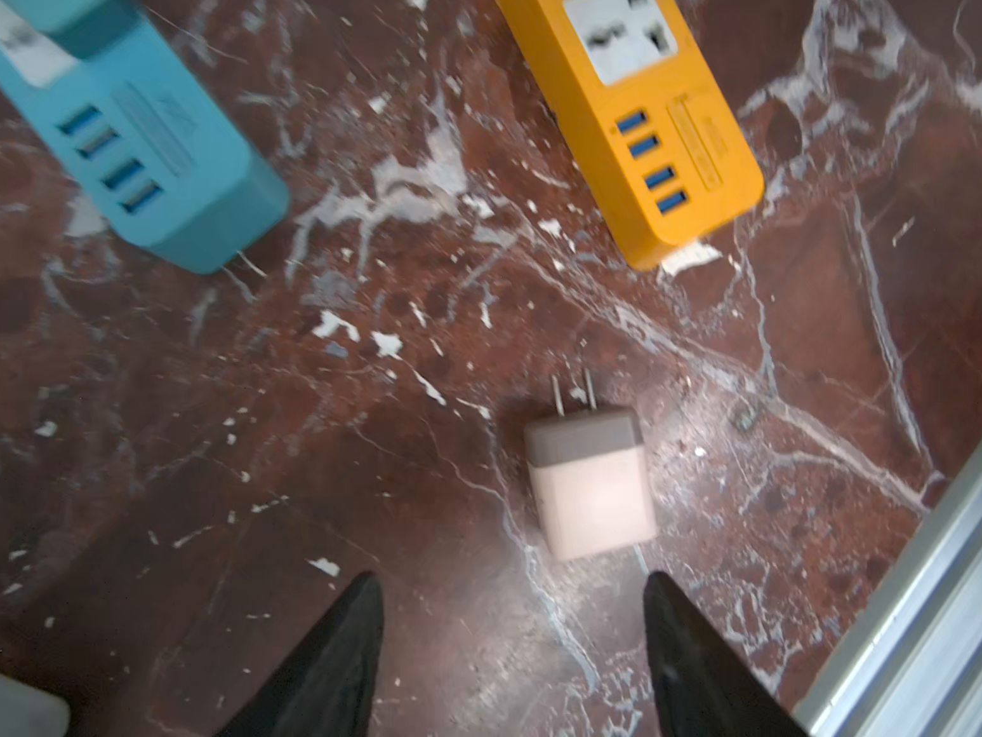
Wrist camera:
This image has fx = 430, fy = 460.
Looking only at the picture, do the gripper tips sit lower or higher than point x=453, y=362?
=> In the picture, the gripper tips appear lower than point x=453, y=362.
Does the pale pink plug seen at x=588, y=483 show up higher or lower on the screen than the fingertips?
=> The pale pink plug seen at x=588, y=483 is higher in the image.
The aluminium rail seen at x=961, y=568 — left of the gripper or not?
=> no
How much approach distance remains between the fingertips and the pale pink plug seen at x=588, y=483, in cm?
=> 5.3 cm in the pointing direction.
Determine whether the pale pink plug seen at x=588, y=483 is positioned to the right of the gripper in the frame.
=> yes
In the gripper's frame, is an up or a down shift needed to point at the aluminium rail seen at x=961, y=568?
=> Shift down.
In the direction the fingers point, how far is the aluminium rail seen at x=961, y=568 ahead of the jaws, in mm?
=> It's 66 mm.
